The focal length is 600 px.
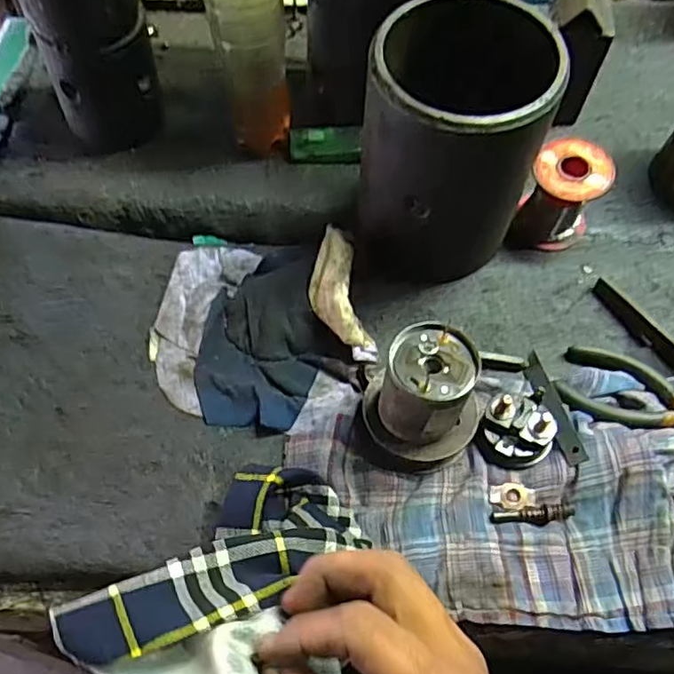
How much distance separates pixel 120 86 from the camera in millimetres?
493

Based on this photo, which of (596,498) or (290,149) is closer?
(596,498)

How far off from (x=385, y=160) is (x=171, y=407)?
8.16 inches

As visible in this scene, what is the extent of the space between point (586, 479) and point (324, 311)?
0.648ft

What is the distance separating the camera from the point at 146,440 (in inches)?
15.38

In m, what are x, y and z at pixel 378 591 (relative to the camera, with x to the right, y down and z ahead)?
(0.017, 0.106, 0.234)

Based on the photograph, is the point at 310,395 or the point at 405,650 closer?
the point at 405,650

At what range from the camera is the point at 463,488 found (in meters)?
0.365

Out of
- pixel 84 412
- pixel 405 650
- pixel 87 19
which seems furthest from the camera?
pixel 87 19

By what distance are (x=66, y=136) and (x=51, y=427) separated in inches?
10.54

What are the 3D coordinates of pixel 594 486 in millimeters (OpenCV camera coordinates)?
(157, 94, 363)

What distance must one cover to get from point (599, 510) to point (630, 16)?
0.499m

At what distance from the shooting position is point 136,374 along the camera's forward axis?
0.417 m

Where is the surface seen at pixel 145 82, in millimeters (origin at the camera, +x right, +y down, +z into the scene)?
(-148, -187, 501)

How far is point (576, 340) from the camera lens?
0.437 meters

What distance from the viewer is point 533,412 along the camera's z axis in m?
0.371

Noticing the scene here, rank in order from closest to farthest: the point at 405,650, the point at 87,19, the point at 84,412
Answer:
the point at 405,650 < the point at 84,412 < the point at 87,19

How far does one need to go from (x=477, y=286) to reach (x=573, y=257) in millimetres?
76

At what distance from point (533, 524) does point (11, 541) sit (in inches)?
12.50

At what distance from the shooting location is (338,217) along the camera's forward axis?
0.487m

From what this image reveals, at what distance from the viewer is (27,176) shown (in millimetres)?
503

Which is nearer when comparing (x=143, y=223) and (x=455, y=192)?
(x=455, y=192)

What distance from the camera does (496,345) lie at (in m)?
0.439
